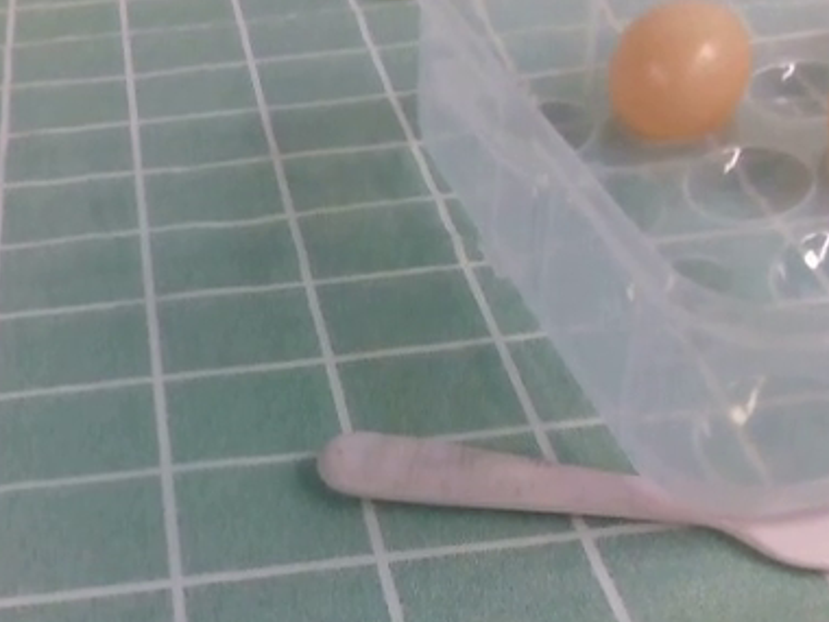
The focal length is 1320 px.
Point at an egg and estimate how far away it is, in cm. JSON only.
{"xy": [681, 64], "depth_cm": 41.8}
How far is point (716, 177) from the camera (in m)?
0.400
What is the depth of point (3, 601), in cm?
30.3
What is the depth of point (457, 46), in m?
0.377
